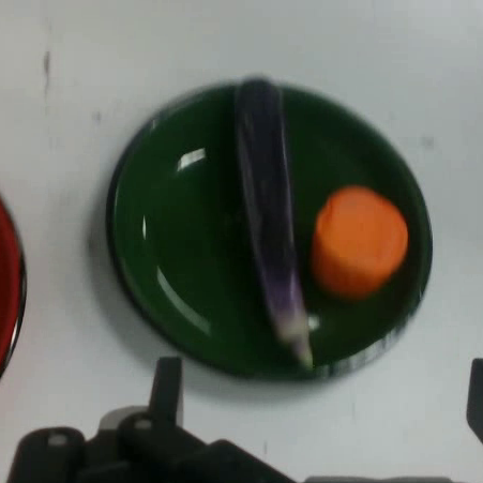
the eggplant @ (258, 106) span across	2.9cm.
